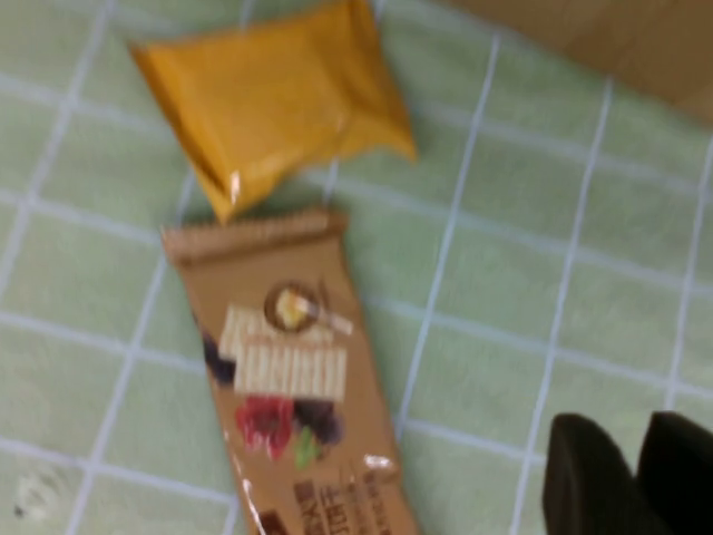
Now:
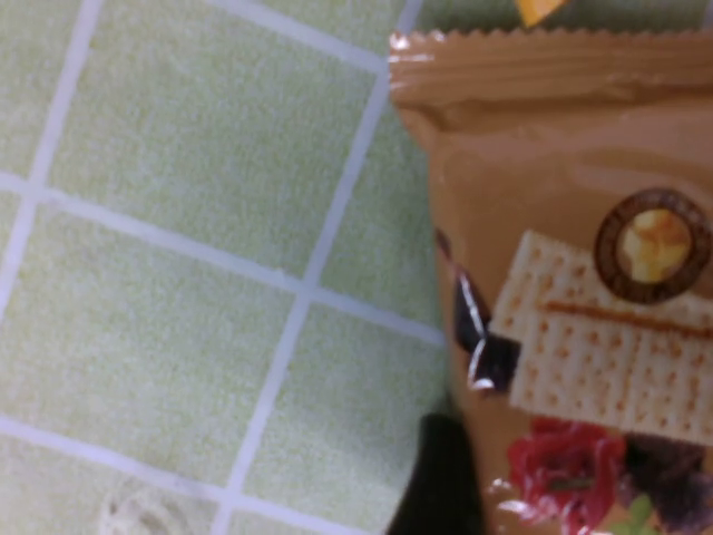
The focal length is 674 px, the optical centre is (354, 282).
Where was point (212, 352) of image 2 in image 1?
[81, 387]
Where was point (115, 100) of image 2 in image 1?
[31, 265]
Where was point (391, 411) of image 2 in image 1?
[180, 411]
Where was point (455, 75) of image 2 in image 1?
[191, 243]
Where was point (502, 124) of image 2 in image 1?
[213, 262]
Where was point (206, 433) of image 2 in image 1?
[79, 430]
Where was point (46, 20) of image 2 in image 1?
out of view
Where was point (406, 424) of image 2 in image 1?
[188, 417]
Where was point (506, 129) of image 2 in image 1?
[214, 265]
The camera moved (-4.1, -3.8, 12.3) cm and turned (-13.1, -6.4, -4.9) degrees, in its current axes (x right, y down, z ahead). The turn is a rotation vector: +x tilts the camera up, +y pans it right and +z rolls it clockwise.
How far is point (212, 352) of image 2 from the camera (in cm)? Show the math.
Same point in image 1: (81, 387)
Lens distortion: small
With the camera's turn undone = (81, 387) rotated by (13.1, 6.4, 4.9) degrees = (165, 211)
Shift in y = 211 - 352 = -141 px
Pixels from centre = 211 - 282 = -71 px
Depth = (focal length * move down - pixels from centre * move ahead) / shift = (674 * (-3.8) - (-71) * 12.3) / (-141) = (-2561.2 - (-873.3)) / (-141) = -1687.9 / (-141) = 12.0 cm
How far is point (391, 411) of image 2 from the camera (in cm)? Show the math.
Same point in image 1: (180, 411)
Lens distortion: small
With the camera's turn undone = (180, 411) rotated by (13.1, 6.4, 4.9) degrees = (257, 243)
Shift in y = 243 - 411 = -168 px
Pixels from centre = 243 - 282 = -39 px
Depth = (focal length * move down - pixels from centre * move ahead) / shift = (674 * (-3.8) - (-39) * 12.3) / (-168) = (-2561.2 - (-479.7)) / (-168) = -2081.5 / (-168) = 12.4 cm
